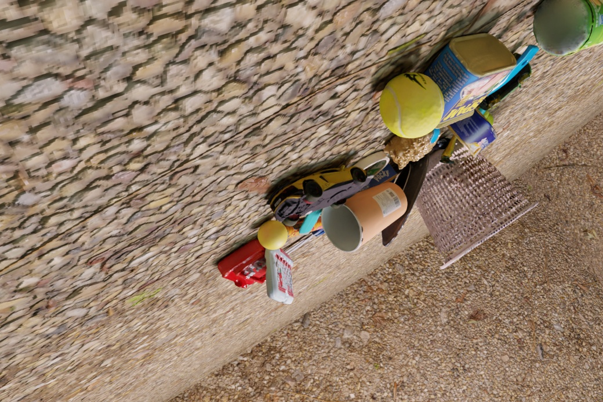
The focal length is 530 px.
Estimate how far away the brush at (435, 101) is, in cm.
69.8
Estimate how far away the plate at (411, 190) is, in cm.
90.9
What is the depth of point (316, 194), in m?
0.655
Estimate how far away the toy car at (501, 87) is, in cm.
74.5
